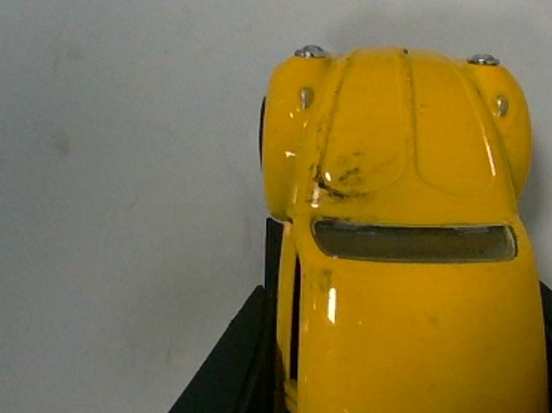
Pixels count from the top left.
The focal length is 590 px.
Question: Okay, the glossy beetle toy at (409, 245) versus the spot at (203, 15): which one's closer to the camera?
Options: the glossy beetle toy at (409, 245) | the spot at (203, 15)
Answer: the glossy beetle toy at (409, 245)

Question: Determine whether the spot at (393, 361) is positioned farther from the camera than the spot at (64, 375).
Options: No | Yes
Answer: No

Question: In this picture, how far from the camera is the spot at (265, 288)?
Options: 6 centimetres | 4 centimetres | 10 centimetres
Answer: 10 centimetres

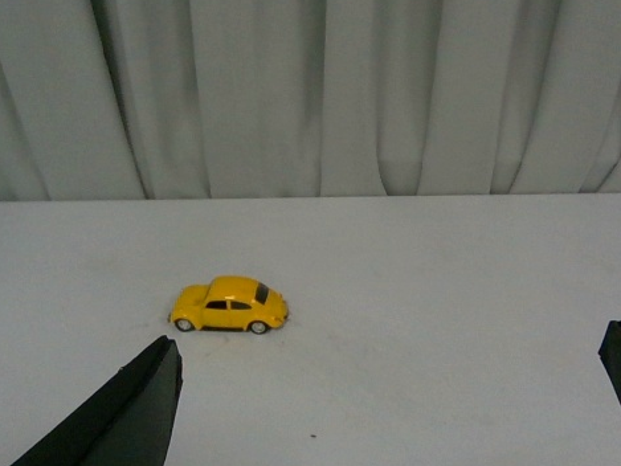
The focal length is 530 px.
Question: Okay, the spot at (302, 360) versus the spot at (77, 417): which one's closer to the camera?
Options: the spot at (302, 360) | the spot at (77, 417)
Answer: the spot at (77, 417)

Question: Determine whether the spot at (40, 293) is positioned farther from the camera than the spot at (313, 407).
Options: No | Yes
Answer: Yes

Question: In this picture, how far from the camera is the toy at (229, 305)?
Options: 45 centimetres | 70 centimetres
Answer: 45 centimetres

